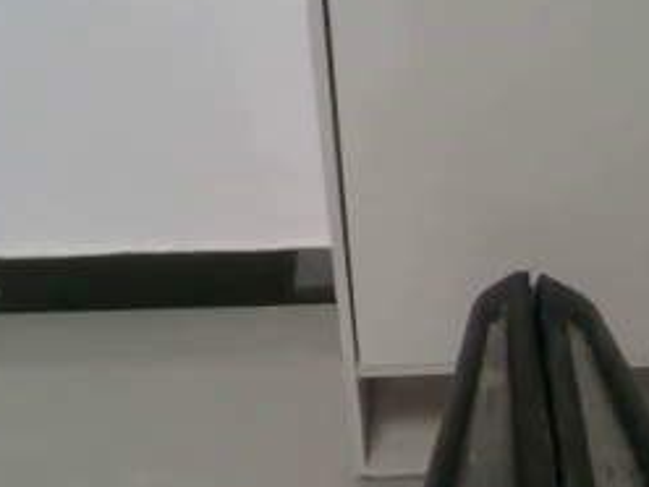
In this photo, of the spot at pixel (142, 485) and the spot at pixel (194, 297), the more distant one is the spot at pixel (194, 297).
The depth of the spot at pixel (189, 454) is 861 millimetres.
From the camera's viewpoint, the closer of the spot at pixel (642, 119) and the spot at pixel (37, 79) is the spot at pixel (642, 119).
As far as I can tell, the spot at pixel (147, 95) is 899 millimetres from the camera.
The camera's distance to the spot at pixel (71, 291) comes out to 1028 millimetres.
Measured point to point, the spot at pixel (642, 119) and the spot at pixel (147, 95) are 507 millimetres apart.
